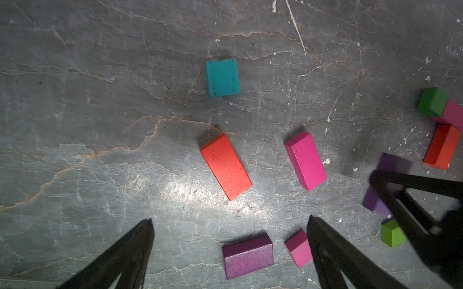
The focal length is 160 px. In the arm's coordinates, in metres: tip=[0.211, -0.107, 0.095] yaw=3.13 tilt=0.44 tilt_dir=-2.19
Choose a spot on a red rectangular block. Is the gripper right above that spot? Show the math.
Red rectangular block: pixel (225, 167)
Where the gripper would land: (210, 179)
Offset right in the image: about 0.014 m
Offset up in the image: about 0.016 m
Image right, in the arm's axes = (cos(yaw), sin(yaw)) = (cos(3.13), sin(3.13)) = (-1.000, 0.012)
Image up, in the arm's axes = (-sin(yaw), cos(yaw)) = (-0.012, -1.000)
Move = offset right * image right + offset up * image up = 0.014 * (-1.000, 0.012) + 0.016 * (-0.012, -1.000) = (-0.014, -0.016) m
Target = tip + move = (0.211, -0.107) + (-0.014, -0.016) = (0.197, -0.123) m
Distance to move = sqrt((-0.014)^2 + (-0.016)^2) = 0.021 m
Lined up (within 0.02 m)? 0.021 >= 0.02, so no
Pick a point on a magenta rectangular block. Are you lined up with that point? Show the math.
Magenta rectangular block: pixel (305, 162)
Where the gripper would land: (210, 179)
Offset right in the image: about 0.108 m
Offset up in the image: about 0.014 m
Image right, in the arm's axes = (cos(yaw), sin(yaw)) = (cos(3.13), sin(3.13)) = (-1.000, 0.012)
Image up, in the arm's axes = (-sin(yaw), cos(yaw)) = (-0.012, -1.000)
Move = offset right * image right + offset up * image up = 0.108 * (-1.000, 0.012) + 0.014 * (-0.012, -1.000) = (-0.108, -0.013) m
Target = tip + move = (0.211, -0.107) + (-0.108, -0.013) = (0.103, -0.120) m
Distance to move = sqrt((-0.108)^2 + (-0.013)^2) = 0.109 m
Lined up (within 0.02 m)? 0.109 >= 0.02, so no
